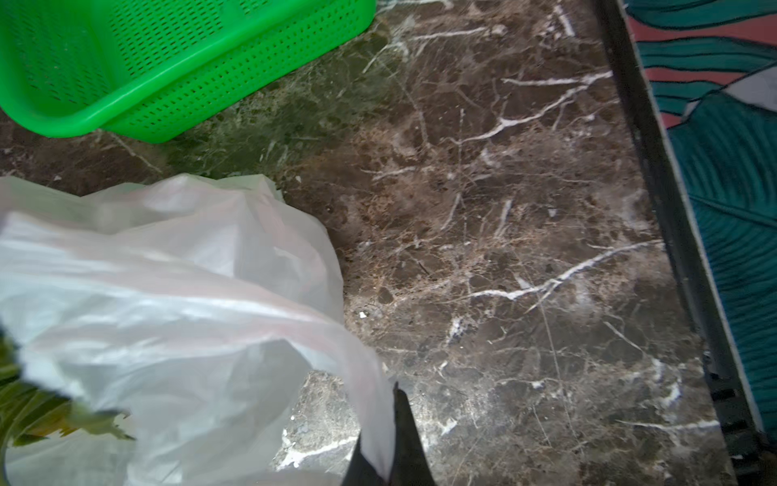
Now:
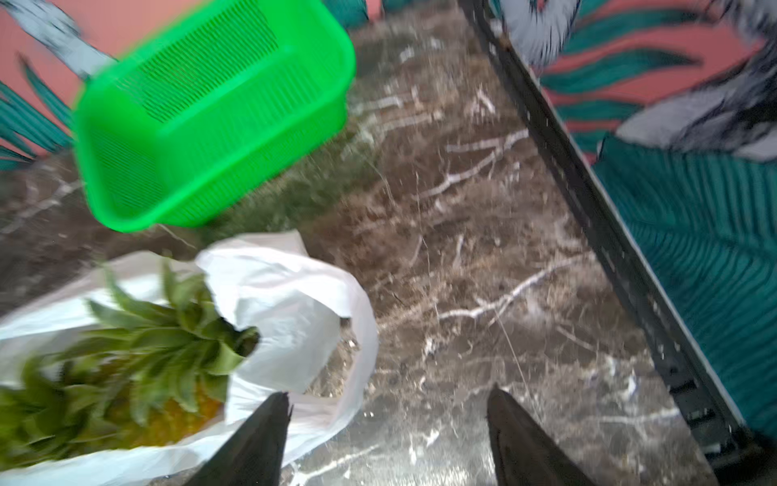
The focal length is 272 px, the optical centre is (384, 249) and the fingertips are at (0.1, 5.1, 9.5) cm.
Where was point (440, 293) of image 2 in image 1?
[475, 267]
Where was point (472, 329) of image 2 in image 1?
[508, 313]
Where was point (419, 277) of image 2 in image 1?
[452, 245]
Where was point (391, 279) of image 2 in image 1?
[416, 243]
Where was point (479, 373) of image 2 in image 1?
[509, 363]
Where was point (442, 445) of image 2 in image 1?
[459, 435]
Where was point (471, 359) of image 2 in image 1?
[503, 347]
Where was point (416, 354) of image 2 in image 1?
[439, 336]
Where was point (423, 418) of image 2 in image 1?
[441, 405]
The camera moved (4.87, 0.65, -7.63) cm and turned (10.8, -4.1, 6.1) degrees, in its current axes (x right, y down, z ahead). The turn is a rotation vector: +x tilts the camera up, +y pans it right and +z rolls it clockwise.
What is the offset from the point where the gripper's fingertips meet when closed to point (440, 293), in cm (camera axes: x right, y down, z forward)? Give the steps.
Match in image 1: (475, 267)
Lens distortion: small
Corrected for the turn = (475, 267) rotated by (-10.8, 4.1, -6.1) degrees = (504, 309)
Disparity in x = 504 − 440 = 64 px
Pixels from centre = 504 − 384 = 120 px
Depth = (focal length × move right − pixels from centre × move ahead) ÷ disparity = (272 × 4.87 − 120 × (-7.63)) ÷ 64 = (1324.64 − (-915.6)) ÷ 64 = 2240.24 ÷ 64 = 35.0 cm
Right of the camera ≈ 7.2 cm
Down from the camera ≈ 5.3 cm
Offset = (right, down, depth) − fingertips = (7.2, 5.3, 35.0) − (0.1, 5.1, 9.5) = (7.1, 0.2, 25.5) cm
Is that point where the fingertips would close? no
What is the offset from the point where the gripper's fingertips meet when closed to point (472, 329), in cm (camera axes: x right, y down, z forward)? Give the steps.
Match in image 1: (508, 313)
Lens distortion: small
Corrected for the turn = (508, 313) rotated by (-10.8, 4.1, -6.1) degrees = (551, 357)
Disparity in x = 551 − 472 = 79 px
Pixels from centre = 551 − 384 = 167 px
Depth = (focal length × move right − pixels from centre × move ahead) ÷ disparity = (272 × 4.87 − 167 × (-7.63)) ÷ 79 = (1324.64 − (-1274.21)) ÷ 79 = 2598.85 ÷ 79 = 32.9 cm
Right of the camera ≈ 10.6 cm
Down from the camera ≈ 8.9 cm
Offset = (right, down, depth) − fingertips = (10.6, 8.9, 32.9) − (0.1, 5.1, 9.5) = (10.5, 3.8, 23.4) cm
Is that point where the fingertips would close? no
